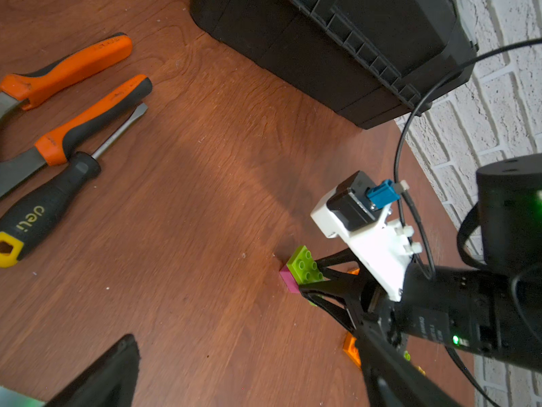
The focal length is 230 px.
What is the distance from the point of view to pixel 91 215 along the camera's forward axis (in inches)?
6.76

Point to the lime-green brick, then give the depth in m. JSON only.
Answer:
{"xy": [305, 269], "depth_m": 0.284}

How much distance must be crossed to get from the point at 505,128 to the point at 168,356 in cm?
77.1

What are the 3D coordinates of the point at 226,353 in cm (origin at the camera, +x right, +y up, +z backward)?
(-4.6, -14.3, -22.4)

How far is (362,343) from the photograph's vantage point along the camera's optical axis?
0.093 m

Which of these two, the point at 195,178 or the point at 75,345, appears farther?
the point at 195,178

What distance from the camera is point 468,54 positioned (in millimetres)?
350

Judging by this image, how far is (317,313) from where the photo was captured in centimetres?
31.6

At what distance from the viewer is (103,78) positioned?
19.4cm

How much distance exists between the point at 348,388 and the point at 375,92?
0.415 m

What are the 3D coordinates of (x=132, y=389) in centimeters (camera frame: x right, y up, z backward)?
(-5.3, -6.6, -8.0)

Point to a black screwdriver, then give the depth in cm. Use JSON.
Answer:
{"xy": [46, 207], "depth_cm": 13.8}

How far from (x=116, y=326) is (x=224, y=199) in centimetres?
14.6

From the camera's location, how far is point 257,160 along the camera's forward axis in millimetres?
297

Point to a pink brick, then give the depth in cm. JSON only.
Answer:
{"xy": [289, 281], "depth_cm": 28.5}

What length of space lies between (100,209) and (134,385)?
0.143 metres

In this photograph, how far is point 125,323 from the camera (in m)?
0.173

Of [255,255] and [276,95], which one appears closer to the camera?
[255,255]

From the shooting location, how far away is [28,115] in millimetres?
156

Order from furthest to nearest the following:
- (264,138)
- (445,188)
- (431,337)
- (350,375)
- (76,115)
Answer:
(445,188) → (350,375) → (264,138) → (431,337) → (76,115)
